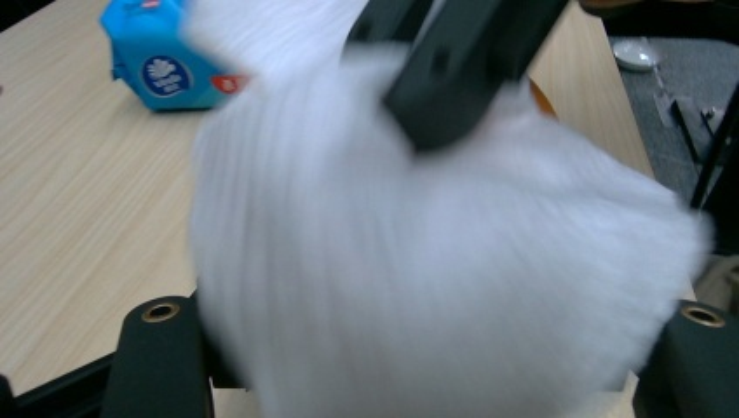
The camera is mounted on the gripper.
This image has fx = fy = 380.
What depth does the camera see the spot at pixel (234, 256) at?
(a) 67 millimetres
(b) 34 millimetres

a

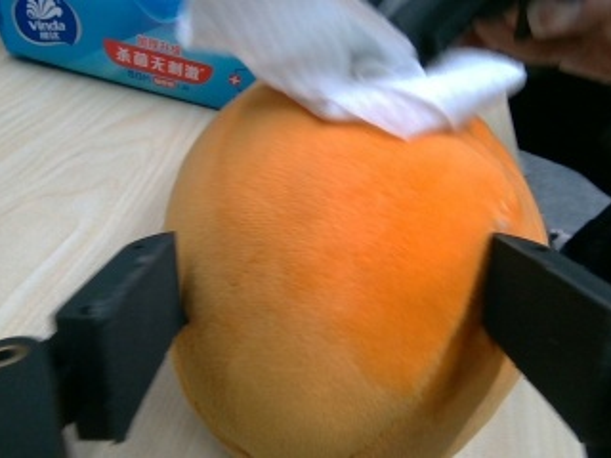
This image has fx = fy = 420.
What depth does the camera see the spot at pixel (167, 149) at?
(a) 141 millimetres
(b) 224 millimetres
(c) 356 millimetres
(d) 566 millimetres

b

